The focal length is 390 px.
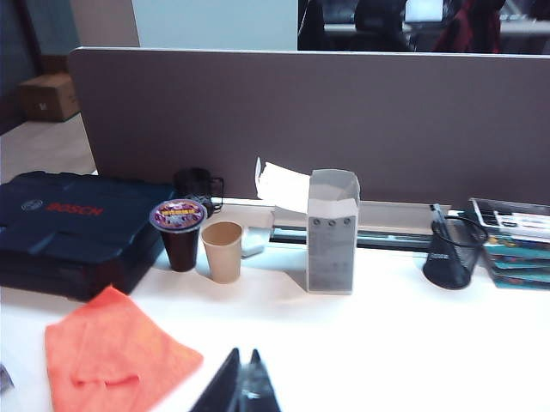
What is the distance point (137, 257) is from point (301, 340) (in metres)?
0.32

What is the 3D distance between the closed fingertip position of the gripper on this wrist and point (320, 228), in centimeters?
51.1

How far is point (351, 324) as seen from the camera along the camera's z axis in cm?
61.9

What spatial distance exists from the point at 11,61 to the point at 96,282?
3.02m

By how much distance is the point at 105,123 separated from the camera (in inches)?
33.09

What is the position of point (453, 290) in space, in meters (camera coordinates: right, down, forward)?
(0.297, 0.145, 0.681)

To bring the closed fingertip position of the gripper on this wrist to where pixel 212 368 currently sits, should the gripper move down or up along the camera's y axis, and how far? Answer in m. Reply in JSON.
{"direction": "down", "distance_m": 0.191}

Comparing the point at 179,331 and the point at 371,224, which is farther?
the point at 371,224

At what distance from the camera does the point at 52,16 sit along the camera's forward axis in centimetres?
307.3

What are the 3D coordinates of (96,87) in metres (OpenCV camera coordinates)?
(-0.378, -0.243, 0.799)

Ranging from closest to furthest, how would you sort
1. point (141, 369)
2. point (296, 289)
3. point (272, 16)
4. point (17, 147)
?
point (141, 369) → point (296, 289) → point (272, 16) → point (17, 147)

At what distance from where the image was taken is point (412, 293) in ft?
2.22

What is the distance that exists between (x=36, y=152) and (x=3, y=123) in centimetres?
58.6

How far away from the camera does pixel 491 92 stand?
70.4 centimetres

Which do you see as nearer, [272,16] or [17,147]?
[272,16]

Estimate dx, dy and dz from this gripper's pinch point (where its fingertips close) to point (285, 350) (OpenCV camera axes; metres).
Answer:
(0.014, 0.175, 0.484)

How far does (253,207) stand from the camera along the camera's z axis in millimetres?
907

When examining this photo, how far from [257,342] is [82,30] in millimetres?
1454

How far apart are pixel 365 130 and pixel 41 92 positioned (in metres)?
2.98

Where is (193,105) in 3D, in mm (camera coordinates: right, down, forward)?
(-180, -207, 792)

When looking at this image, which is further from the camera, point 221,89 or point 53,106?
point 53,106

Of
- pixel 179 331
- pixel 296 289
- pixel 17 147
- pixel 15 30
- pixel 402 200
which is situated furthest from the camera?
pixel 15 30

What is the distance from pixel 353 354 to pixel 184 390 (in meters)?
0.24

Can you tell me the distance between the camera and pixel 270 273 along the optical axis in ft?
2.37

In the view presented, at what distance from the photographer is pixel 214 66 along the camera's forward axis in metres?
0.75

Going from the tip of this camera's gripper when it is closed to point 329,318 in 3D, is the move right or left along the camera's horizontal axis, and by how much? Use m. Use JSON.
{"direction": "right", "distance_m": 0.085}

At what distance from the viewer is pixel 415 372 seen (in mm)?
547
